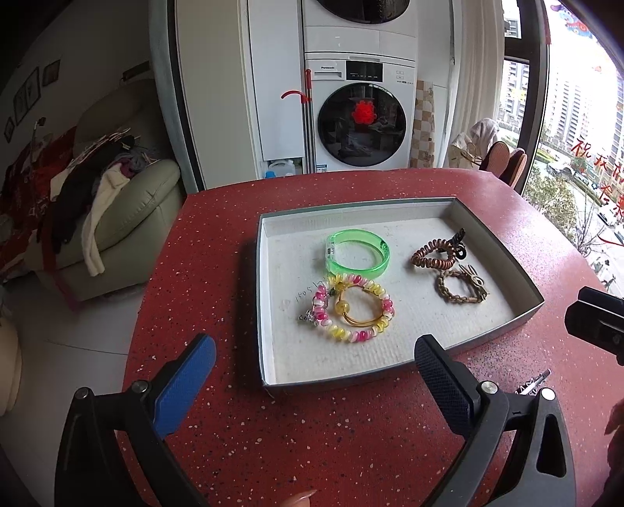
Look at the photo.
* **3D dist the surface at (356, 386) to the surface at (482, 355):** 12.8 centimeters.
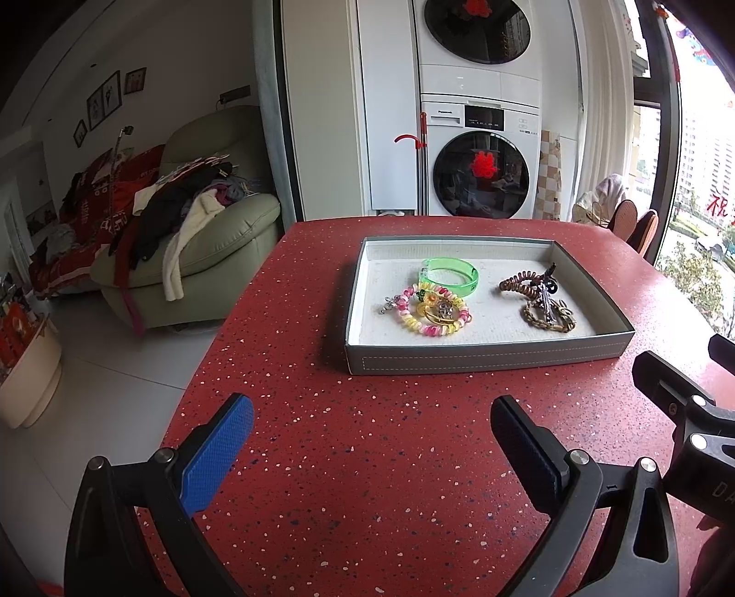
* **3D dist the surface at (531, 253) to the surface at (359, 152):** 83.7 centimeters.
